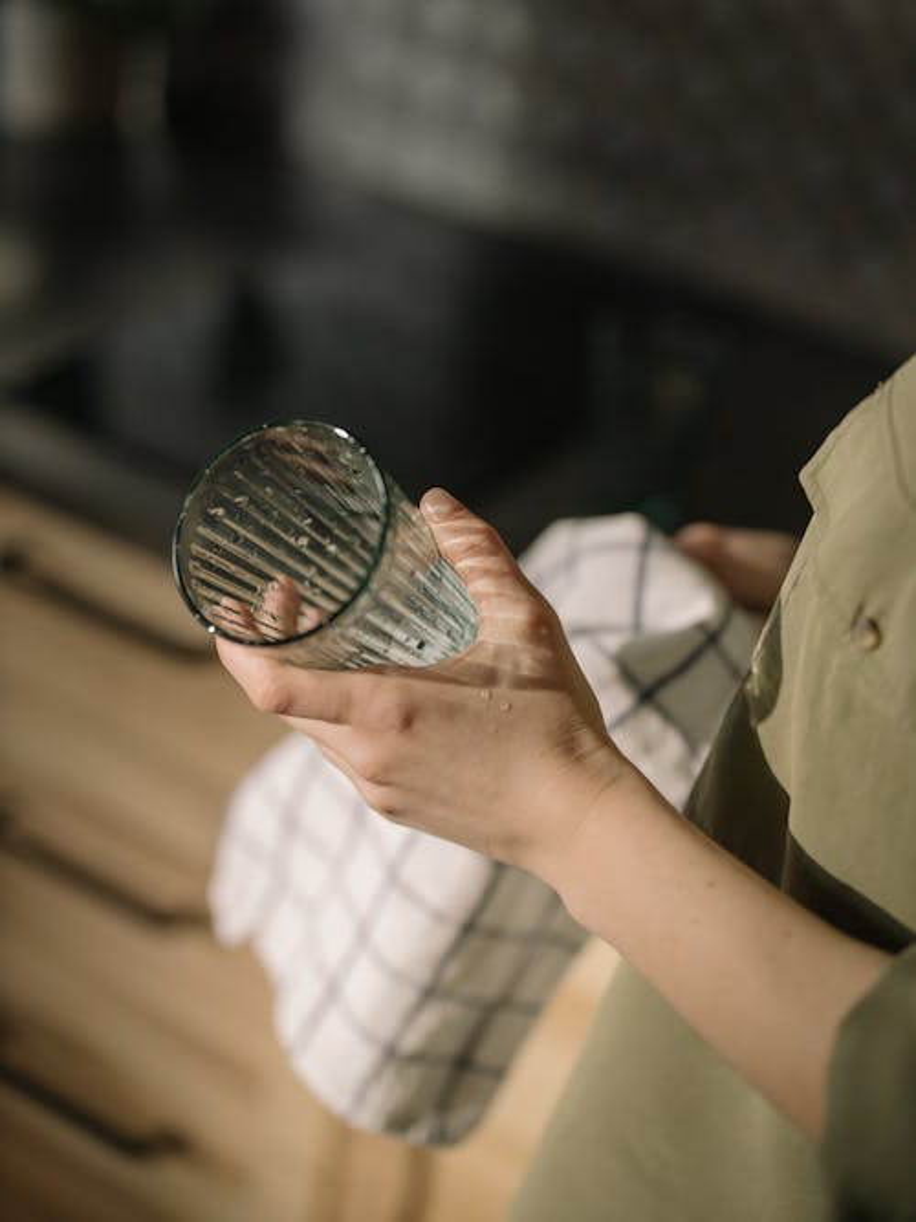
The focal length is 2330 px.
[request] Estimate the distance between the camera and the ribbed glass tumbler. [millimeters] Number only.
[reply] 867
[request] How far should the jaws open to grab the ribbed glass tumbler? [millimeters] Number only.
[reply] 80
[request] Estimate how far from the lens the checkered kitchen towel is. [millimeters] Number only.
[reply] 1100
